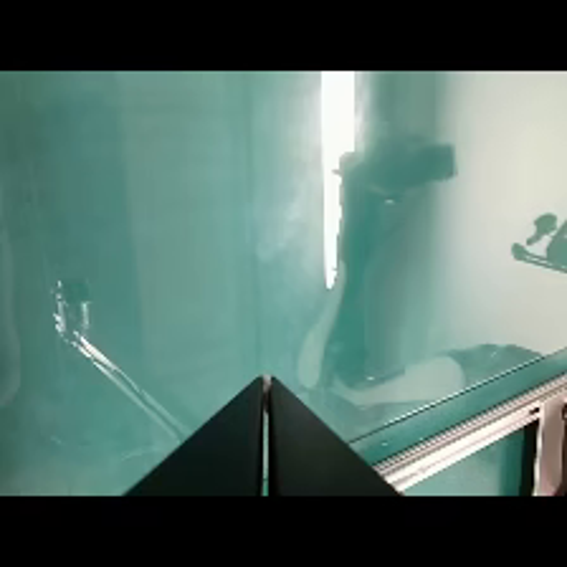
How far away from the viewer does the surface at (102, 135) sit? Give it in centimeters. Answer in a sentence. The depth of the surface at (102, 135) is 28.0 centimeters.
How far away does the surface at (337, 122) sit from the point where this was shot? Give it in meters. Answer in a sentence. Looking through the camera, the surface at (337, 122) is about 0.356 meters away.
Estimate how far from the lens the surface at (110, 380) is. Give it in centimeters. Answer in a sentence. From the lens, the surface at (110, 380) is about 31.0 centimeters away.
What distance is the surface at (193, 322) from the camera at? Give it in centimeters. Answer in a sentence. The distance from the camera to the surface at (193, 322) is 33.1 centimeters.
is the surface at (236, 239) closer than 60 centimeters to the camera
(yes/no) yes
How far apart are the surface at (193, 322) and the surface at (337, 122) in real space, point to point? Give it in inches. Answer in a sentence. The distance separating the surface at (193, 322) and the surface at (337, 122) is roughly 5.7 inches.
